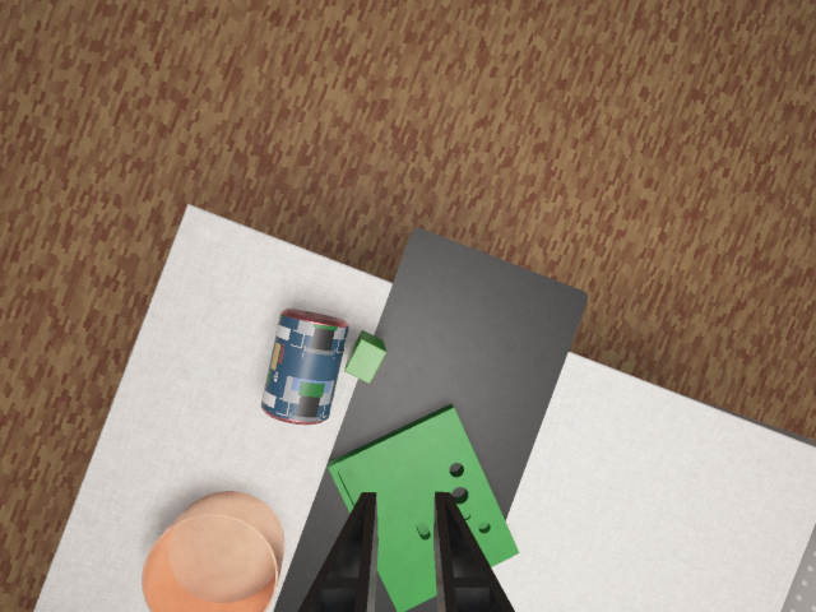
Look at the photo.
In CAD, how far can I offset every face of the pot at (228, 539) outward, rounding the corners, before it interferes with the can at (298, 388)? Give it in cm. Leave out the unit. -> 11
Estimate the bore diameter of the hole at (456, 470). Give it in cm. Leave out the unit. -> 2
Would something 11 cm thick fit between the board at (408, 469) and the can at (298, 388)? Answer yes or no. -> No
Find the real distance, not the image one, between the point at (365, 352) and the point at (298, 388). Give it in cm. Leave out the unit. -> 8
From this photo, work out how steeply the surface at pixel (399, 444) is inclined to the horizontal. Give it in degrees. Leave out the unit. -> 0
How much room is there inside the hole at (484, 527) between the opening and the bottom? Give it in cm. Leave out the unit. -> 1
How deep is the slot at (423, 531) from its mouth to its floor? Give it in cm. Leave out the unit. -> 1
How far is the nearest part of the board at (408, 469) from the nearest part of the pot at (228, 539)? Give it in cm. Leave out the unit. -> 8
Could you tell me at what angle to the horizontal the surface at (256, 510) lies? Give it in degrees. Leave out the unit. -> 87
